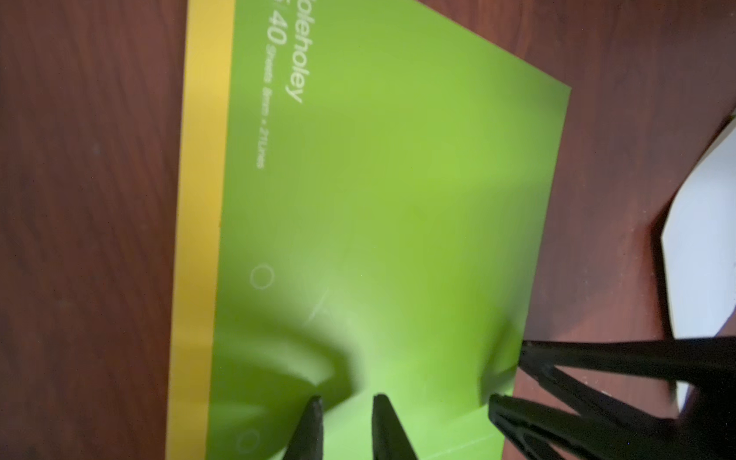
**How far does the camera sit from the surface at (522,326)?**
It's 0.154 m away.

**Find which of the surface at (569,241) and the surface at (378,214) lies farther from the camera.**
The surface at (569,241).

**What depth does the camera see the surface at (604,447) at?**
Somewhere near 0.104 m.

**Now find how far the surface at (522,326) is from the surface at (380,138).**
The distance is about 0.120 m.

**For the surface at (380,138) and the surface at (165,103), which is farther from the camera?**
Farther: the surface at (380,138)

